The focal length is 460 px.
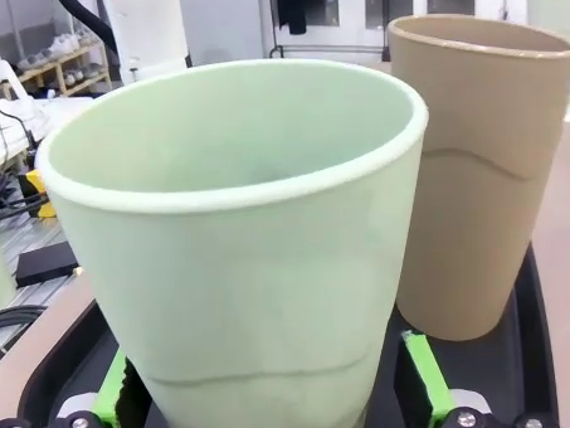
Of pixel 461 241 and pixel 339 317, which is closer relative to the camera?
pixel 339 317

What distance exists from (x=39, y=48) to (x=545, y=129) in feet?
11.664

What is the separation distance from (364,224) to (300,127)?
57 millimetres

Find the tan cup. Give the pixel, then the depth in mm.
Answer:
[477,170], 171 mm

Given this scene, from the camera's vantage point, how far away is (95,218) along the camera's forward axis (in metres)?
0.072

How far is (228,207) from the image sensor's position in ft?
0.200

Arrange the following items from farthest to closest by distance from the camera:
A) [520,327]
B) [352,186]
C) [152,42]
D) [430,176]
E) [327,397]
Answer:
[152,42] → [520,327] → [430,176] → [327,397] → [352,186]

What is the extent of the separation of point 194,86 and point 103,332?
0.189m

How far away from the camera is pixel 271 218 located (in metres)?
0.064

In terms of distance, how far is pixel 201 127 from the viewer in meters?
0.127

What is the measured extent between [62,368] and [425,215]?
0.206 meters

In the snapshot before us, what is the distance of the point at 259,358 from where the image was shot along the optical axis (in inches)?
3.14

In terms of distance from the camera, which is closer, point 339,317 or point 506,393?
point 339,317

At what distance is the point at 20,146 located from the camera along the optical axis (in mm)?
794

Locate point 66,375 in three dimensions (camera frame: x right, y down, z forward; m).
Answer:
(-0.121, 0.090, 0.223)

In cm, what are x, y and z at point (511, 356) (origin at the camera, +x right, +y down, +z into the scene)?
(12.1, 7.5, 21.5)

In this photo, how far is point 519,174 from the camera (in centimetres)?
17.0

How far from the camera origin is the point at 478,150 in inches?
6.55
